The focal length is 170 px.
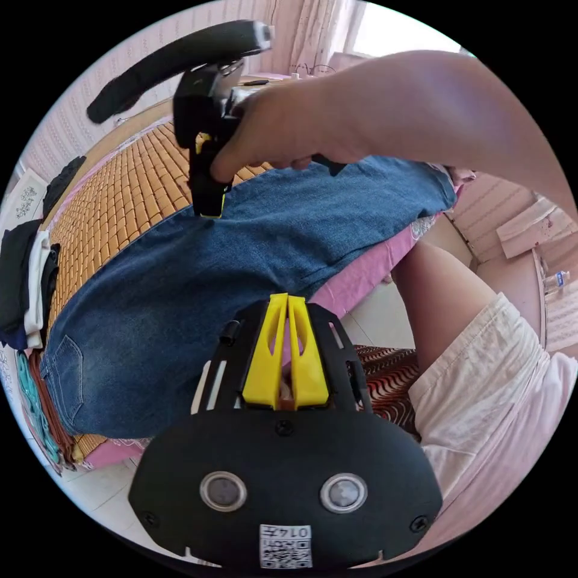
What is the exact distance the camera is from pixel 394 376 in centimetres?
27.6

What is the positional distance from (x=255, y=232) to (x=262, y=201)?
0.06 meters

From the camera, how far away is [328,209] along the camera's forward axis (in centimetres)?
22.1

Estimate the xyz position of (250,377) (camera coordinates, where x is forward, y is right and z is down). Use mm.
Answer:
(68, -17, 36)

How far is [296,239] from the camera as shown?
0.666 feet

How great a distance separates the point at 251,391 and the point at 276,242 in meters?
0.17

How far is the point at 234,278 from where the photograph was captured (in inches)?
7.05

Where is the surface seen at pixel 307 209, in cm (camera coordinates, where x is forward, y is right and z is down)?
(21.6, 2.6, -11.8)

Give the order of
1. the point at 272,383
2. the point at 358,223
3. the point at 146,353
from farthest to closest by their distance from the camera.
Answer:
the point at 358,223, the point at 146,353, the point at 272,383

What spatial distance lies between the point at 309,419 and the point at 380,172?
40.2 cm

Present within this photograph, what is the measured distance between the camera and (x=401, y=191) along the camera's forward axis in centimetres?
26.0

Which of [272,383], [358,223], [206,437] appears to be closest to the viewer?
[206,437]

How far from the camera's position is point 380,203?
241mm

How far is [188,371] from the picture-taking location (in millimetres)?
136

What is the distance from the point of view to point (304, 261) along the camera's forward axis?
0.653ft

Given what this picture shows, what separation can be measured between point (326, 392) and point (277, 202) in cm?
23.0

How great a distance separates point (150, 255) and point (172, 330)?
104 mm

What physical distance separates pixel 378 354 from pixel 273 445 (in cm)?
49.4

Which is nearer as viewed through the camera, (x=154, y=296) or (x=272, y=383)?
(x=272, y=383)

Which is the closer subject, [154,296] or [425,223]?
[154,296]

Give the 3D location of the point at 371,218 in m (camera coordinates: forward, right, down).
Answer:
(0.230, 0.128, -0.118)

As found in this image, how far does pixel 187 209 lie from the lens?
0.648ft

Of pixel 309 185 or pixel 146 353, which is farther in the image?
pixel 309 185
